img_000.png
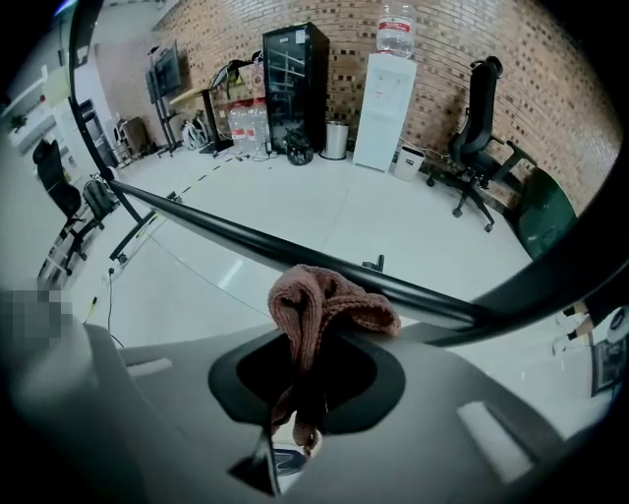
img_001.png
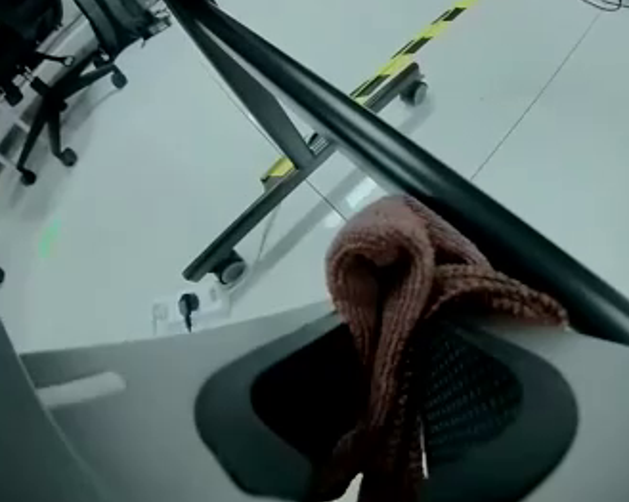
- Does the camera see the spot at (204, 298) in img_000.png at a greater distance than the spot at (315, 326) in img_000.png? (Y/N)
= Y
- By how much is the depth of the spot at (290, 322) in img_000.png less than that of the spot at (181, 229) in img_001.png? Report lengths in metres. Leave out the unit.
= 0.565
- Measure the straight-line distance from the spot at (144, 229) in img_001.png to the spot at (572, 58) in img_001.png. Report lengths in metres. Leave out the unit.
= 1.111
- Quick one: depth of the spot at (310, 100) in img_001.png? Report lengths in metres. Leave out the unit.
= 0.121
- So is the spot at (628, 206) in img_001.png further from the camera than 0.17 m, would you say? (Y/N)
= Y
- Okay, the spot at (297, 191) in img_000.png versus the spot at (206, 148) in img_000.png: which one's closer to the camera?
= spot at (297, 191) in img_000.png
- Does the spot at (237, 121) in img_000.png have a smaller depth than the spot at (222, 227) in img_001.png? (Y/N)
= N
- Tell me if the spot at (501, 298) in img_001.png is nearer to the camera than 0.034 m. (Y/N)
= N
